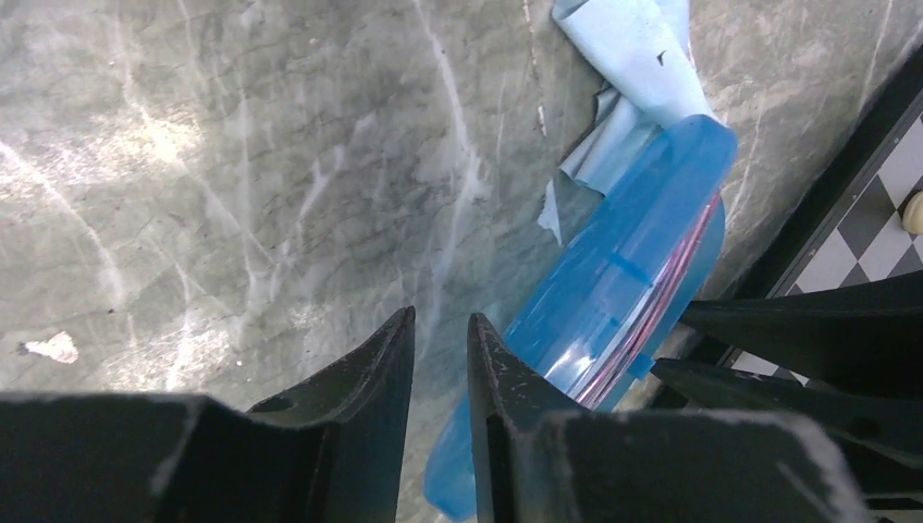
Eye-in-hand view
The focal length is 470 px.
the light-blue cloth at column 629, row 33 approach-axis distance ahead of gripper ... 9.4 cm
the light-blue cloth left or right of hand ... Right
